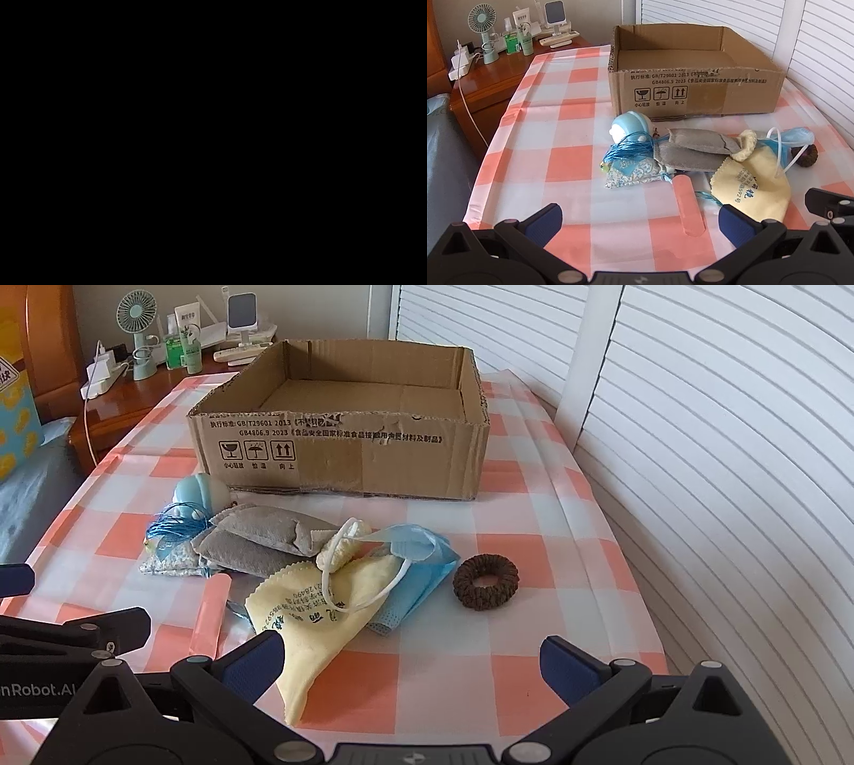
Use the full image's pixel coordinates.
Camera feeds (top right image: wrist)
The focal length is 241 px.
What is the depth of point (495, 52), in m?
0.67
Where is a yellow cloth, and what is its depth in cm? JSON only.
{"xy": [756, 190], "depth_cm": 21.0}
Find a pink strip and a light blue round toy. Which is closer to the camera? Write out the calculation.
Pink strip: pixel (688, 206), depth ~ 22.9 cm
Light blue round toy: pixel (631, 126), depth ~ 26.6 cm
Depths: 22.9 < 26.6
Closer: pink strip
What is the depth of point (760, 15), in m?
0.51
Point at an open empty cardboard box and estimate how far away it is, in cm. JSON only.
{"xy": [695, 93], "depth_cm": 30.8}
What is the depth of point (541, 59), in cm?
50.2
